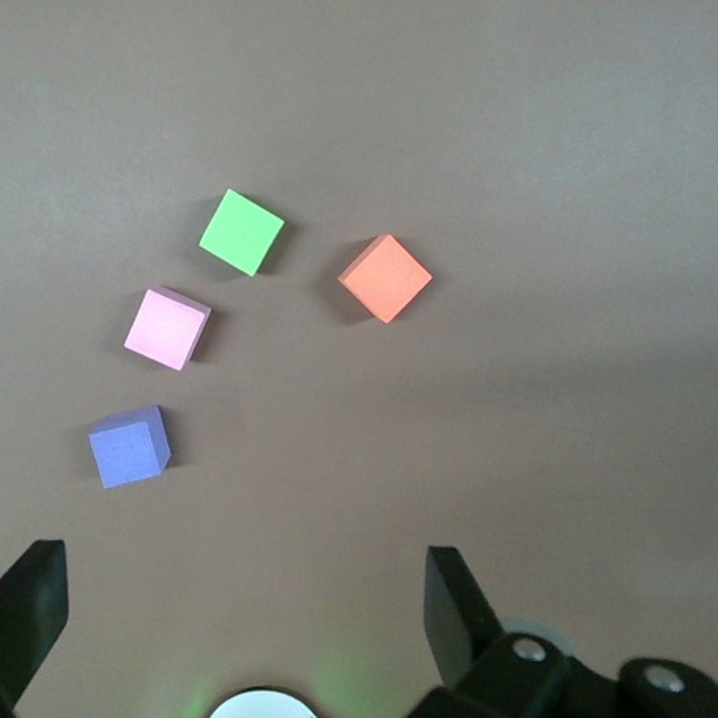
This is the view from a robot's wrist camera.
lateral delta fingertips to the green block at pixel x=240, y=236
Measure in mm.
33 mm to the left
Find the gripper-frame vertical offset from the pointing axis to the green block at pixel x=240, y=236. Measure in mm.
129 mm up
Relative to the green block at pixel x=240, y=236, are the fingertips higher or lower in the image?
lower
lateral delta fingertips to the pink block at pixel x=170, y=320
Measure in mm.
101 mm to the left
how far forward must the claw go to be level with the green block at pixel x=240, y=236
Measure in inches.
16.7 in
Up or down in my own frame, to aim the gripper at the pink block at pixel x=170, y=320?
up
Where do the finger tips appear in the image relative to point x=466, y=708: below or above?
above
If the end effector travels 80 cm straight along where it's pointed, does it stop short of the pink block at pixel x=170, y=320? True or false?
false
